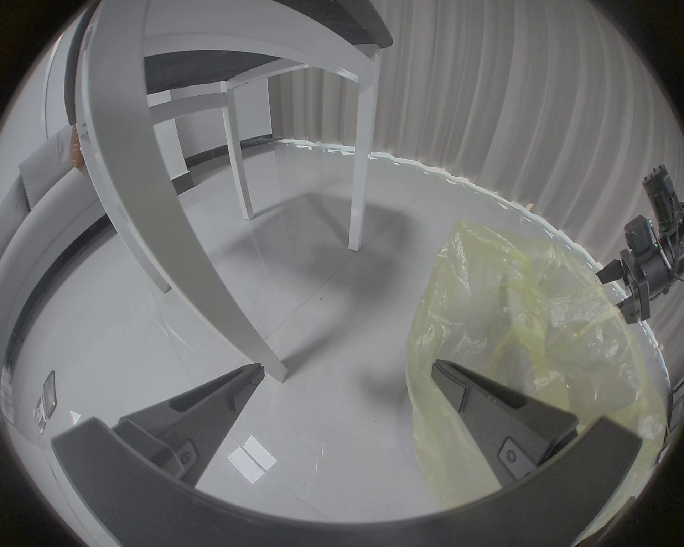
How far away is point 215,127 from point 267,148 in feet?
1.768

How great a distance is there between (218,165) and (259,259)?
1.278 metres

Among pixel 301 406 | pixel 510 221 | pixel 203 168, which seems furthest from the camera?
pixel 203 168

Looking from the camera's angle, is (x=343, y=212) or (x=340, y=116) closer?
(x=343, y=212)

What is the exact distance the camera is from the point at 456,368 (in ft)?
0.254

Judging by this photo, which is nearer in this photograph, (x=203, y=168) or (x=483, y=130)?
(x=483, y=130)

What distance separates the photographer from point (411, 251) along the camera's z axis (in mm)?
479

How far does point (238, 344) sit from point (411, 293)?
0.341m

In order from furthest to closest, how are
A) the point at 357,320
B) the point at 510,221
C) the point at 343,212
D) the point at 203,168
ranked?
the point at 203,168
the point at 510,221
the point at 343,212
the point at 357,320

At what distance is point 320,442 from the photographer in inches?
7.75

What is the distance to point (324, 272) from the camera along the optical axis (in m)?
0.411

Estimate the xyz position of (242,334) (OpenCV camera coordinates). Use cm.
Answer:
(-8.6, 5.2, 14.2)

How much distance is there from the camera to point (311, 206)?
625 mm

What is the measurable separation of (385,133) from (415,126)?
0.744 feet

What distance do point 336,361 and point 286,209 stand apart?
518mm

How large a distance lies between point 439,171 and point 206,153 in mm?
1937

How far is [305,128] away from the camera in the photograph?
1407mm

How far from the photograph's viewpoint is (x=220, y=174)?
93.5 cm

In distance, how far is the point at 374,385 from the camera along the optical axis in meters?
0.256

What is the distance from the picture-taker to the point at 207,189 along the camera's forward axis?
2.517ft

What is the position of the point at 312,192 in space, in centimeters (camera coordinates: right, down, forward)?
(-12.2, -33.7, 70.9)

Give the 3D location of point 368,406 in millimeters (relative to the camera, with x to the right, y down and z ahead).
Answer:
(37, 195, 234)

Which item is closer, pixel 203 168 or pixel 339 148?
pixel 203 168
